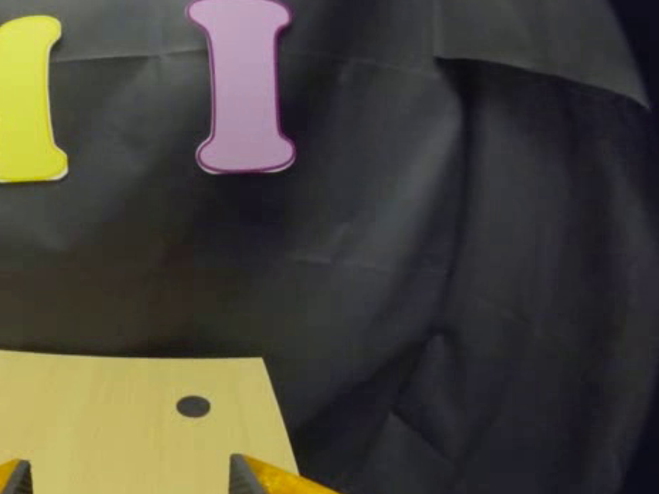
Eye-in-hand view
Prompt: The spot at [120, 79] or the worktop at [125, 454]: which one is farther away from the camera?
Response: spot at [120, 79]

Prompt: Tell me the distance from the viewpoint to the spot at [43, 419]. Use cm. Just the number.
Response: 56.1

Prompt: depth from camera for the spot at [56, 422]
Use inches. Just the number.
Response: 22.3

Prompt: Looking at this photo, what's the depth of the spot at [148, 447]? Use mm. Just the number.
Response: 572

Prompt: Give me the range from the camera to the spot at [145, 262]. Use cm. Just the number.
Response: 73.8

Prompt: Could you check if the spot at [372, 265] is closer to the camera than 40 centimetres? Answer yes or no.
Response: no

